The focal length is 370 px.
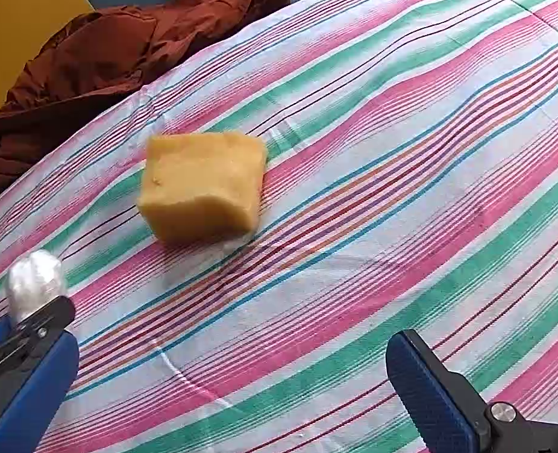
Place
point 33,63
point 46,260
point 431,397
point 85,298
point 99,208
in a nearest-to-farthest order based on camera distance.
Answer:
point 431,397, point 46,260, point 85,298, point 99,208, point 33,63

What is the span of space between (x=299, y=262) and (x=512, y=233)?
0.387 ft

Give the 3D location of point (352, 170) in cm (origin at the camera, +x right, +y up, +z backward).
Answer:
(4.3, 3.2, -21.2)

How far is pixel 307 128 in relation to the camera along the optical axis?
23.8cm

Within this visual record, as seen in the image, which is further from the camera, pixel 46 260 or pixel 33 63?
pixel 33 63

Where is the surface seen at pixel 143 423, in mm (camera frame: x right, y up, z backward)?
(-72, -110, -175)

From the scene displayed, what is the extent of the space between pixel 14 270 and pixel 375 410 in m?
0.223

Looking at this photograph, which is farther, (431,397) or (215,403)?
(215,403)

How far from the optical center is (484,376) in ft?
0.467

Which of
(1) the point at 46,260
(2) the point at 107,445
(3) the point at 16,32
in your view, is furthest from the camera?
(3) the point at 16,32

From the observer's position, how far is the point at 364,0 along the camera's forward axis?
0.290 meters

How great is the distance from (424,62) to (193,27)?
0.905ft

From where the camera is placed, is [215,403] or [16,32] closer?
[215,403]

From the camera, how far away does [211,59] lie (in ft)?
0.999

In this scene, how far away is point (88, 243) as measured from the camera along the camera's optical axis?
247 millimetres

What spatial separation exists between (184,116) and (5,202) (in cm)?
22.3

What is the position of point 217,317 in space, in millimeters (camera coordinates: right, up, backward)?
(-33, -49, -195)

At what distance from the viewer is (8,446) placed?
0.055m

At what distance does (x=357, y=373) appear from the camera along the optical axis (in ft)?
0.532

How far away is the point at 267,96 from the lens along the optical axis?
10.31 inches

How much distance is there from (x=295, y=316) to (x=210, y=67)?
0.227 metres

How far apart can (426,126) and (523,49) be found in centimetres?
12.4

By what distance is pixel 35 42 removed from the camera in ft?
2.017
